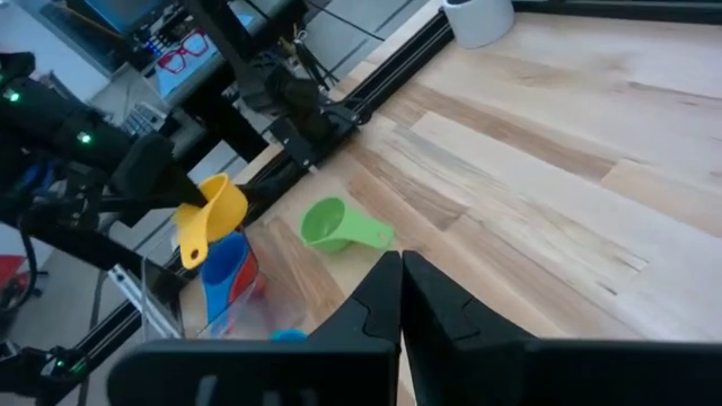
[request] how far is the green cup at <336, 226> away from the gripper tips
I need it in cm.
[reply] 37.2
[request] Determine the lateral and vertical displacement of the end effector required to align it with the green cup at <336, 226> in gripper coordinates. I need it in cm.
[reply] 5.0 left and 13.8 down
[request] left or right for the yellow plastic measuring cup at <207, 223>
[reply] left
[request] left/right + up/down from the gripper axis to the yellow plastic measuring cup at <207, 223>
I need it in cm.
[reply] 18.3 left and 10.0 down
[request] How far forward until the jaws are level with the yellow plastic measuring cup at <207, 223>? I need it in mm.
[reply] 262
